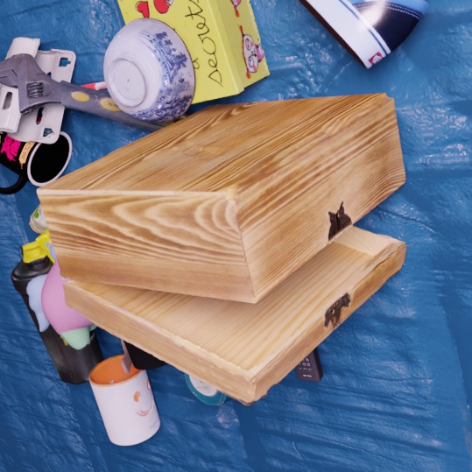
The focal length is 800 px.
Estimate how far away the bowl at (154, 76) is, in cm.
83.6
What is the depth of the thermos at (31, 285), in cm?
119.8
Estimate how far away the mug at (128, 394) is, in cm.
117.7
